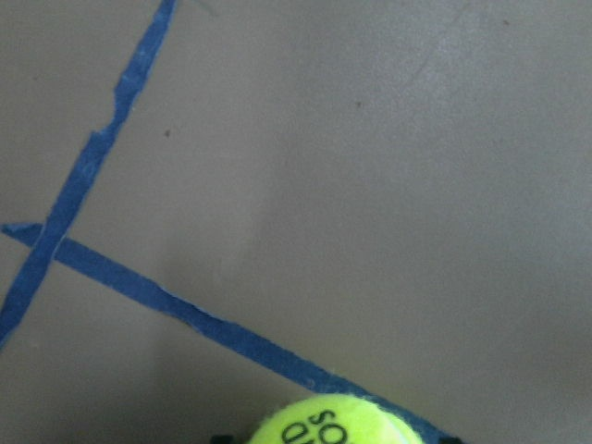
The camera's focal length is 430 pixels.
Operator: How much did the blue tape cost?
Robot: The photo can't show what the tape cost.
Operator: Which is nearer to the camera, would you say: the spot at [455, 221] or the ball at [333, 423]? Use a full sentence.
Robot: Weighing the spot at [455, 221] against the ball at [333, 423] for camera distance, the nearer is the ball at [333, 423].
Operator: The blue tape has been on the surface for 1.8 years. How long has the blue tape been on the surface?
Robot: The blue tape has been there for 1.8 years.
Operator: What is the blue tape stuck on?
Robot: A plain greyish surface
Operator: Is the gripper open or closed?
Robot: It can't be told for sure, because the gripper's fingers aren't clearly visible.
